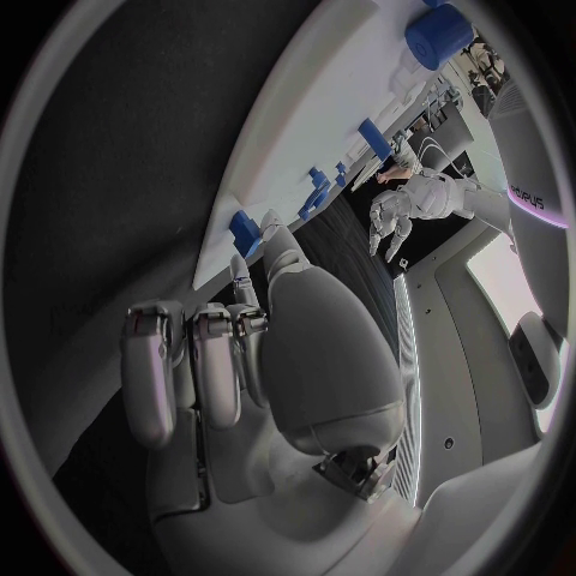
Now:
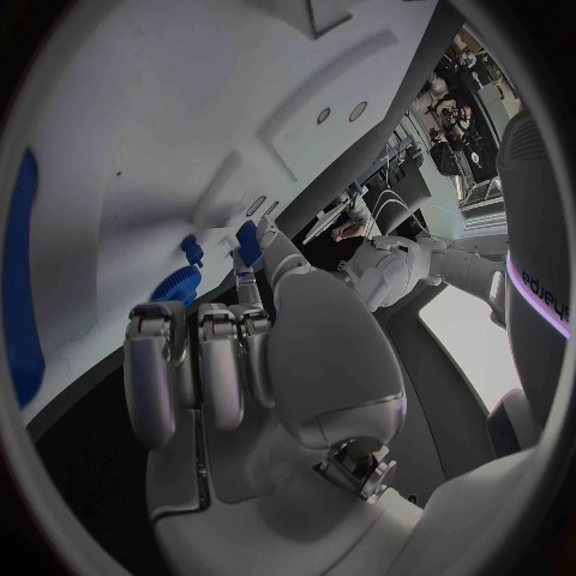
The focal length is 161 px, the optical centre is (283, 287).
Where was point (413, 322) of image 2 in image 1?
[462, 272]
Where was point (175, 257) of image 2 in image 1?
[330, 170]
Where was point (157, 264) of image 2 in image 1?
[327, 171]
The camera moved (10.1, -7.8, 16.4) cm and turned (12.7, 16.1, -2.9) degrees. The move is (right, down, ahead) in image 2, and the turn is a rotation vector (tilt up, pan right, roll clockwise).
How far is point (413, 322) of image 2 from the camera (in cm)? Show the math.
Same point in image 1: (462, 272)
Lens distortion: too large to triangulate
Depth by eye ≈ 184.7 cm
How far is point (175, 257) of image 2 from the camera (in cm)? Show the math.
Same point in image 1: (330, 170)
Lens distortion: too large to triangulate
Depth by eye ≈ 11.5 cm
